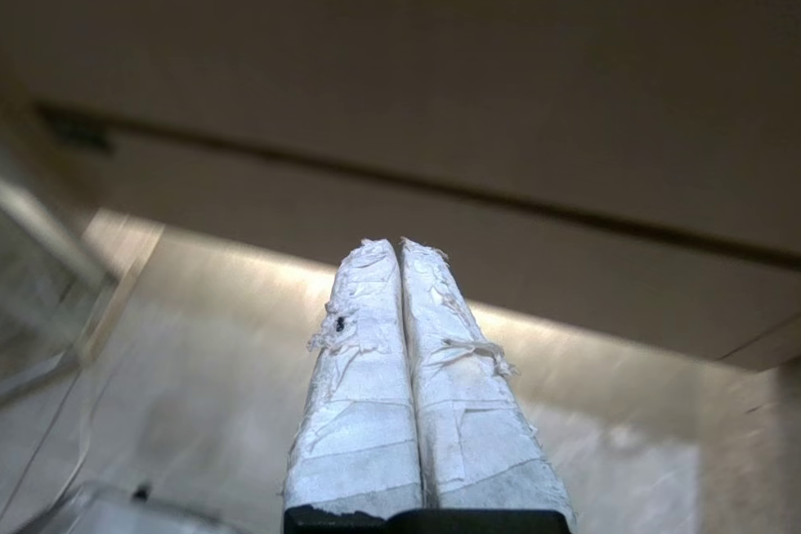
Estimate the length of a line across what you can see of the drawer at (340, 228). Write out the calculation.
Real span ~ 97.0 cm
Edge pixels: (103, 178), (781, 321)
Span in pixels = sqrt((781 - 103)**2 + (321 - 178)**2) = 693 px
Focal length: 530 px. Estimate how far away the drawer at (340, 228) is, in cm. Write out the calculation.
Distance from the camera = focal length * real span / span in pixels = 530 * 97.0 / 693 = 74.2 cm
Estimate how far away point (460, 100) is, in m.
0.488
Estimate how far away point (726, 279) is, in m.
0.599
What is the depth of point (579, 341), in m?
1.004
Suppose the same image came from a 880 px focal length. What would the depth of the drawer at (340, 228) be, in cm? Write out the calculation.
Distance from the camera = focal length * real span / span in pixels = 880 * 97.0 / 693 = 123.2 cm
